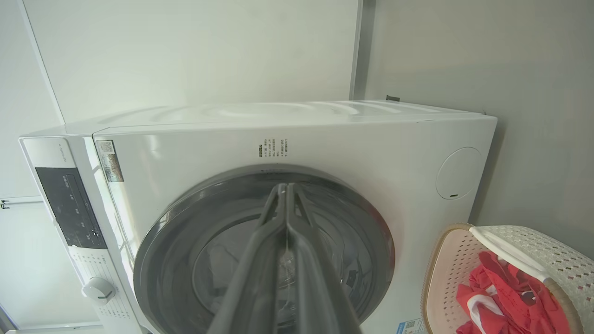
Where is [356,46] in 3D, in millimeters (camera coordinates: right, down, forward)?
(235, -548, 901)

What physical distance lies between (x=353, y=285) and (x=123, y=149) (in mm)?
483

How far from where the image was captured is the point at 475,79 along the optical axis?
1.625 ft

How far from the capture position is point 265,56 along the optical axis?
859 millimetres

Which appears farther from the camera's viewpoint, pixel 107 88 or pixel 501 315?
pixel 107 88

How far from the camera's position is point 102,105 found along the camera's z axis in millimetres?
826

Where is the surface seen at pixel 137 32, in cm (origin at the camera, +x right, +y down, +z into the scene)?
(-54.0, -51.9, 75.8)

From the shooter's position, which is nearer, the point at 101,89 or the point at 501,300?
the point at 501,300

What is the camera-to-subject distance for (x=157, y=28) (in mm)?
764

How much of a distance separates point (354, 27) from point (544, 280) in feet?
3.11

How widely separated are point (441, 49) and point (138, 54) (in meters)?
0.96

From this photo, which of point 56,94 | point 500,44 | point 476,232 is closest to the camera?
point 476,232

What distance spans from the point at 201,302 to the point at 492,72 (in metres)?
0.76

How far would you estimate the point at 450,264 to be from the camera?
44.4cm

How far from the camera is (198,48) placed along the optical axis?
0.81 metres

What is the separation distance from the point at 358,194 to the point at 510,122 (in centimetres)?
33.2

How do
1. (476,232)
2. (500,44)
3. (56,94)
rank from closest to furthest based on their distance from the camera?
(476,232) → (500,44) → (56,94)

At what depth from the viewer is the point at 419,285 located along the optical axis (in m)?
0.54

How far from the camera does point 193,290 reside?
0.45 meters

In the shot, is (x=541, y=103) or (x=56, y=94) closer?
(x=541, y=103)

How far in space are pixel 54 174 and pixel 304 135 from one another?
440 millimetres

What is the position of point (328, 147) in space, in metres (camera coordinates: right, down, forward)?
(0.054, -0.065, 0.392)

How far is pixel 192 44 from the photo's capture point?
2.631 feet
